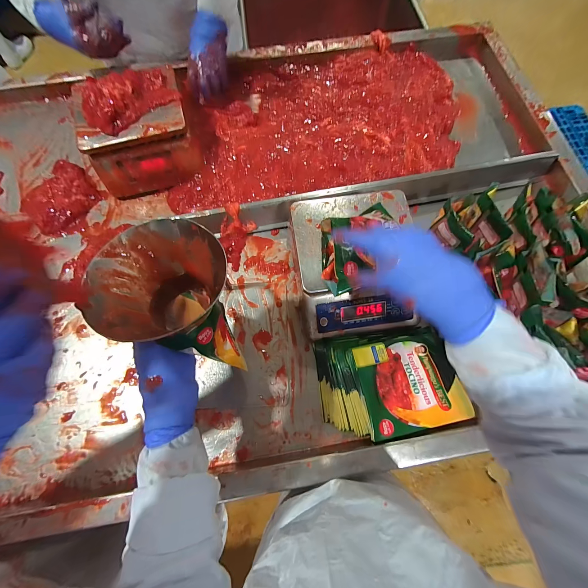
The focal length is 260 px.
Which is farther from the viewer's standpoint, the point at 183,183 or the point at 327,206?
the point at 183,183

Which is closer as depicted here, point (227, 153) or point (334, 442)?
point (334, 442)

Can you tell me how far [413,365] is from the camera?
0.47 meters

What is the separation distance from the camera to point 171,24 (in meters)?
0.65

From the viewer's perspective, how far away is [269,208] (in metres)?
0.57

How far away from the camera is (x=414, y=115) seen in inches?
26.31

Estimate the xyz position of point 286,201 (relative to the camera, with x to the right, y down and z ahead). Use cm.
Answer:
(-1.7, -20.4, 57.0)

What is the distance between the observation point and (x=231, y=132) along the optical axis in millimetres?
666

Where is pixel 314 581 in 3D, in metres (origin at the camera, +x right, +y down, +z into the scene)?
(0.016, 0.214, 0.192)

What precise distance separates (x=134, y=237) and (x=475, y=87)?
0.98 metres

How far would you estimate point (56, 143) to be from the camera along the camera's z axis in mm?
667

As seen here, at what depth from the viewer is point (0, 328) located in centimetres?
13.2

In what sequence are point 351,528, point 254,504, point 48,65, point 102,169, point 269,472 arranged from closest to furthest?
point 351,528
point 269,472
point 102,169
point 254,504
point 48,65

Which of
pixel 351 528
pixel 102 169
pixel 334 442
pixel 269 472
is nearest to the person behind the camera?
pixel 351 528

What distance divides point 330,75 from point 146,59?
1.667ft

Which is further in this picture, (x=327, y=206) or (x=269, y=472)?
(x=327, y=206)

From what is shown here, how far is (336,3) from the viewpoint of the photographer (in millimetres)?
1184

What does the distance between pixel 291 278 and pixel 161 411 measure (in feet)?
1.16

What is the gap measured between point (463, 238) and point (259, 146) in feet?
1.68

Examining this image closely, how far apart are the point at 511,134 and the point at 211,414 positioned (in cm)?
100.3

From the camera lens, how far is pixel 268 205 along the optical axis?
0.57 m

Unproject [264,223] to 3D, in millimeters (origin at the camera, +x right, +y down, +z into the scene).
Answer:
(-69, -163, 592)

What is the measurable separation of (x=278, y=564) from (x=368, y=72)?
0.99 meters
